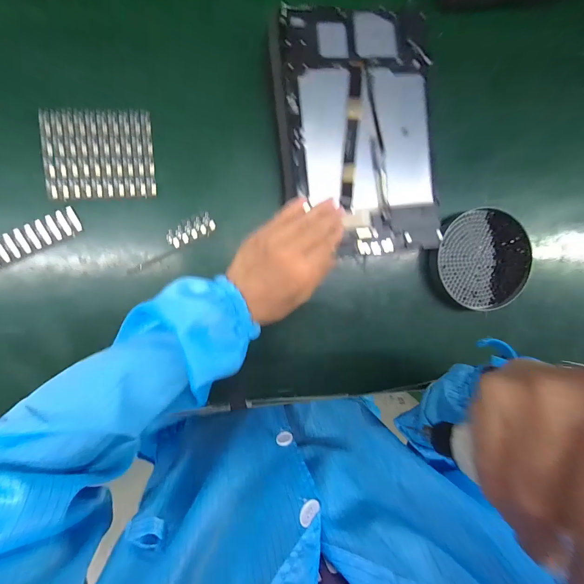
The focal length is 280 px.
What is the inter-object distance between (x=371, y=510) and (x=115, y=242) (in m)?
0.340

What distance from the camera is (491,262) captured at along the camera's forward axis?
12.75 inches

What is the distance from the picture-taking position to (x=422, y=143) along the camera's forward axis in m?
0.294

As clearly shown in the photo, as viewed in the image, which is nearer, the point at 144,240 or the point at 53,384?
the point at 53,384

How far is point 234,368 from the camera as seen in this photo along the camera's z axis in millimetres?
248

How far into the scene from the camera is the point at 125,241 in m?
0.284

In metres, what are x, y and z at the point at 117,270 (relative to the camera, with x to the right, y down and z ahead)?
(-0.174, -0.022, 0.282)

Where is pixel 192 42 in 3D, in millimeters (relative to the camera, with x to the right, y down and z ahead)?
(-101, -255, 289)

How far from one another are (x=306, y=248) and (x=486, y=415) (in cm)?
16.5

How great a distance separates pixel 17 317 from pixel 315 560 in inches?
12.93

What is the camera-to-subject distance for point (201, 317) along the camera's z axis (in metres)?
0.214

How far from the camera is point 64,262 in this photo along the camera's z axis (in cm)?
27.7

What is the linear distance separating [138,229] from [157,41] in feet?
0.619

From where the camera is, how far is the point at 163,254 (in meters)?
0.289

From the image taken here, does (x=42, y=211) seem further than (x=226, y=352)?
Yes

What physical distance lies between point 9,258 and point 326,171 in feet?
1.031

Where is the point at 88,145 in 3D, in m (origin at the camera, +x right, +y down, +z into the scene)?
(-0.197, -0.141, 0.273)

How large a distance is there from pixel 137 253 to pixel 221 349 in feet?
0.462

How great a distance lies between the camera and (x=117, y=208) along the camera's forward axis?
11.08 inches

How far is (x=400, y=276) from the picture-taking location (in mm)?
320

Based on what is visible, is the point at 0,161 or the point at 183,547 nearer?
the point at 183,547
